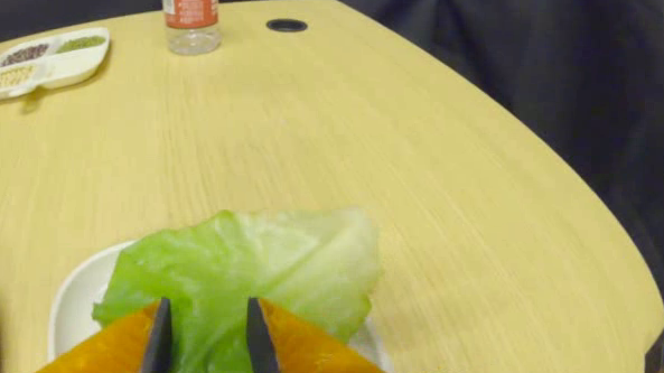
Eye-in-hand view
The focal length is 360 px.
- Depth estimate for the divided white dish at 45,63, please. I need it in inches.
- about 11 in
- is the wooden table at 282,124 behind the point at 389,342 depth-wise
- yes
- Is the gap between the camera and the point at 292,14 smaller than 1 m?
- yes
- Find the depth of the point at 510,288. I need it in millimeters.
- about 200 mm
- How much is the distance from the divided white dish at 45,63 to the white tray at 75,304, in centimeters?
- about 34 cm
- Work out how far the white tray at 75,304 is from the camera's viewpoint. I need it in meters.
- about 0.14 m
